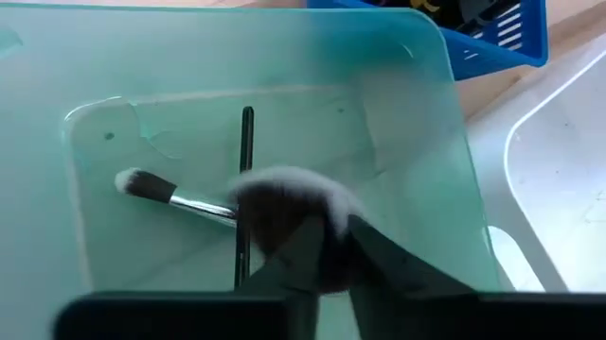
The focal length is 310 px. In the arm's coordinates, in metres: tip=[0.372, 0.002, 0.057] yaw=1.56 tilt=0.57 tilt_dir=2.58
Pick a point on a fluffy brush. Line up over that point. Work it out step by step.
Fluffy brush: at (284, 206)
Going straight down, the gripper lands at: (283, 220)
Gap right in the image: about -0.012 m
Gap up in the image: about 0.008 m
Image right, in the arm's axes = (cos(yaw), sin(yaw)) = (cos(1.56), sin(1.56)) = (0.011, 1.000)
Image up, in the arm's axes = (-sin(yaw), cos(yaw)) = (-1.000, 0.011)
Move = gap right * image right + gap up * image up = -0.012 * (0.011, 1.000) + 0.008 * (-1.000, 0.011) = (-0.008, -0.012) m
Target = tip + move = (0.372, 0.002) + (-0.008, -0.012) = (0.364, -0.010) m
Length of the move = sqrt((-0.008)^2 + (-0.012)^2) = 0.014 m
Lined up already (within 0.02 m)? 0.014 < 0.02, so yes
